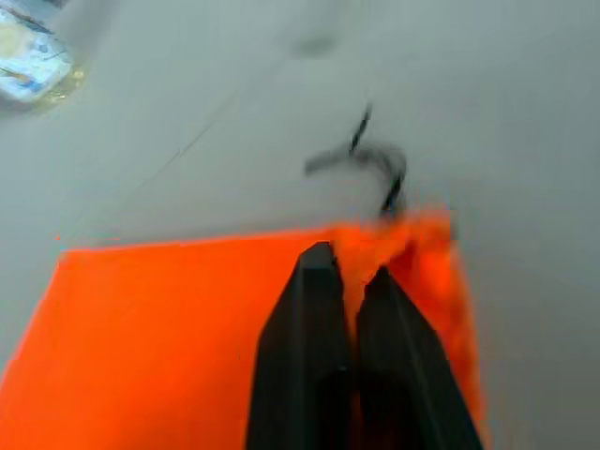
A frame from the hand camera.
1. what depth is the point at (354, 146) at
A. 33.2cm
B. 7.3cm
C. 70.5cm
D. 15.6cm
D.
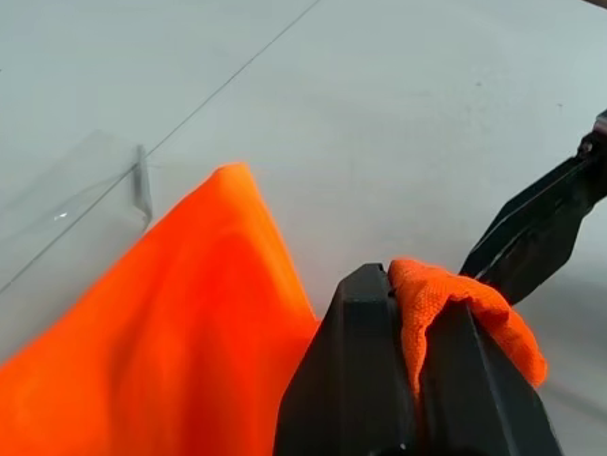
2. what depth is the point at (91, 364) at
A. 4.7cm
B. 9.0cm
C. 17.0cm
C.
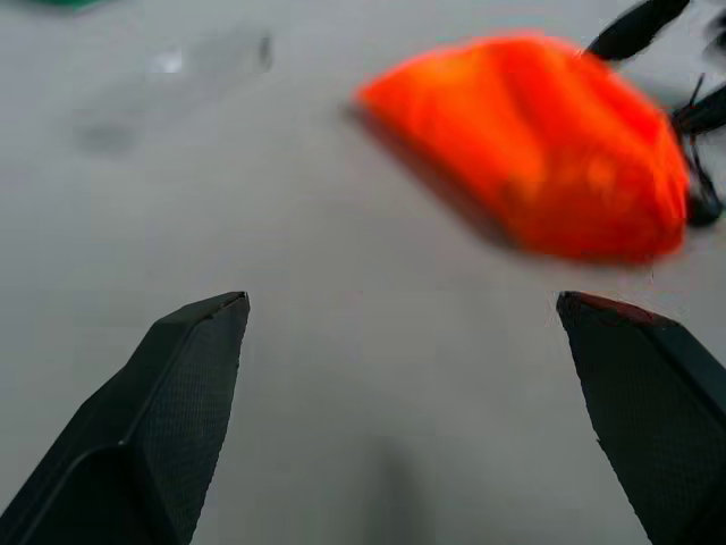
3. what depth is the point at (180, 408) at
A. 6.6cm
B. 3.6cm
A.
